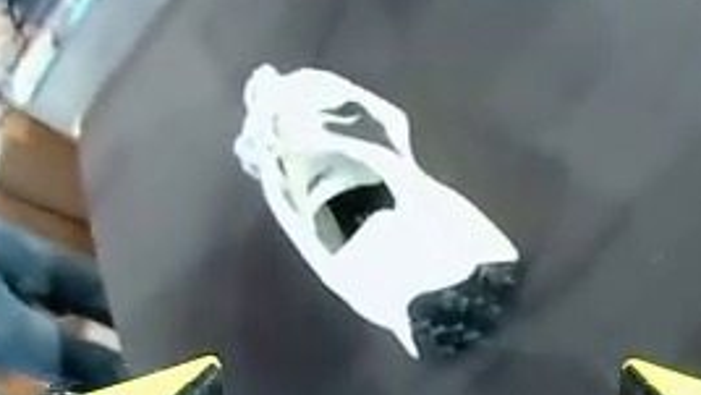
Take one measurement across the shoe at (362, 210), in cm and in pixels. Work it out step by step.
True size ~ 8.7 cm
Endpoints: (304, 259), (417, 166)
Size in pixels = sqrt((417 - 304)**2 + (259 - 166)**2) = 146 px
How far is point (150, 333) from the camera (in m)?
0.51
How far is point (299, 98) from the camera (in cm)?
40.3
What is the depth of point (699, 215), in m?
0.29
